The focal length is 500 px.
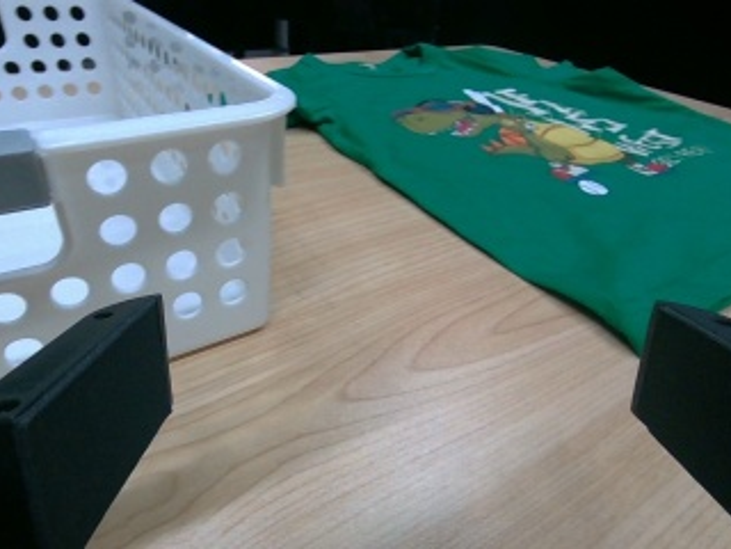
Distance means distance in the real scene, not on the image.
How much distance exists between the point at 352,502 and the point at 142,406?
2.70 inches

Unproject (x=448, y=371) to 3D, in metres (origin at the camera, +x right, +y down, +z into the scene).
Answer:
(0.028, 0.033, 0.169)

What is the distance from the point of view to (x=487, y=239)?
244 mm

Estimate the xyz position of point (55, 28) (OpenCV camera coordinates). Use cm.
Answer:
(-18.9, -15.0, 29.2)

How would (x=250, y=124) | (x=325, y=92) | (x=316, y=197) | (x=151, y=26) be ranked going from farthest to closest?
(x=325, y=92)
(x=316, y=197)
(x=151, y=26)
(x=250, y=124)

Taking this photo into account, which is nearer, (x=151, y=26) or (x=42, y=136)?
(x=42, y=136)

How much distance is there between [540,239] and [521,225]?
1.4cm

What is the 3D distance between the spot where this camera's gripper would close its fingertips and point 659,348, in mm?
52

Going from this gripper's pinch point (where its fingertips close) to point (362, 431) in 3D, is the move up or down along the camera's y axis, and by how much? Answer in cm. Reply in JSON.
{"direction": "down", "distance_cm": 3.9}

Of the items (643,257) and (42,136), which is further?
(643,257)

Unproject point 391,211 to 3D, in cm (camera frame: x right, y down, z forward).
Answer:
(1.4, -3.3, 26.4)

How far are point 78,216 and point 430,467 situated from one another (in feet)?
0.373

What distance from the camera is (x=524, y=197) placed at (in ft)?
0.943

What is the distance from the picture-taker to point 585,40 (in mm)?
772

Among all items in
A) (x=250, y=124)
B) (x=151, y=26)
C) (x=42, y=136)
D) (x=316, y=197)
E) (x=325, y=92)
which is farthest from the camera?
(x=325, y=92)

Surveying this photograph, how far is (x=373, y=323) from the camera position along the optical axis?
18.6 centimetres

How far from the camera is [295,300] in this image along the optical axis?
0.194m

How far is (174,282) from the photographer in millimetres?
148

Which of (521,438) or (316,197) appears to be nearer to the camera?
(521,438)

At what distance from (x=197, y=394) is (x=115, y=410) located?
8.3cm

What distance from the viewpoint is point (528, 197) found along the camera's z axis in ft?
0.944

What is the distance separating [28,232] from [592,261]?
260 millimetres

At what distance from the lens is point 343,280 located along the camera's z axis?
0.684 feet

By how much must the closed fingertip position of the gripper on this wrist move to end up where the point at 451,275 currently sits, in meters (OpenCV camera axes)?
(0.031, -0.006, 0.104)

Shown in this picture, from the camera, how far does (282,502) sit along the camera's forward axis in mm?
125

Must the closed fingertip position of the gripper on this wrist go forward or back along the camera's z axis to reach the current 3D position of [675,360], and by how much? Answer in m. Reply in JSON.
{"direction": "back", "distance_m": 0.027}

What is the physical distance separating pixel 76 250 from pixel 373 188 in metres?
0.185
